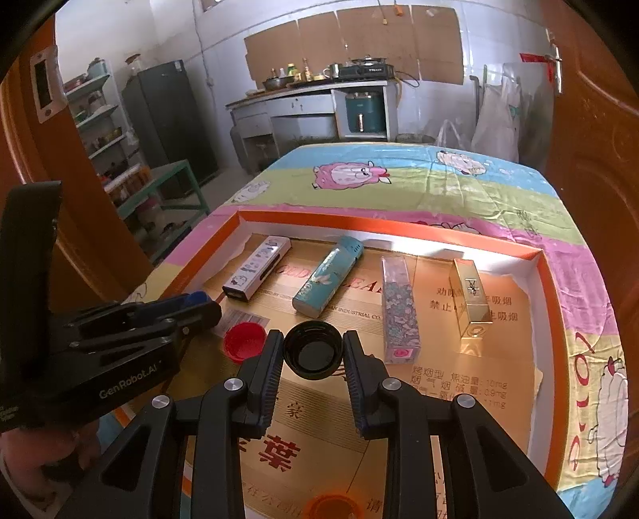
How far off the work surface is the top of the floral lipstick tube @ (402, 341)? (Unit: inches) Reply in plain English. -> It reaches 0.8 in.
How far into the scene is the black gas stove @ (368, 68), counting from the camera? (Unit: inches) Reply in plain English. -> I'd estimate 39.9 in.
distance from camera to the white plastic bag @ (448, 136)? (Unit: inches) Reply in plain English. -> It's roughly 34.6 in from the lens.
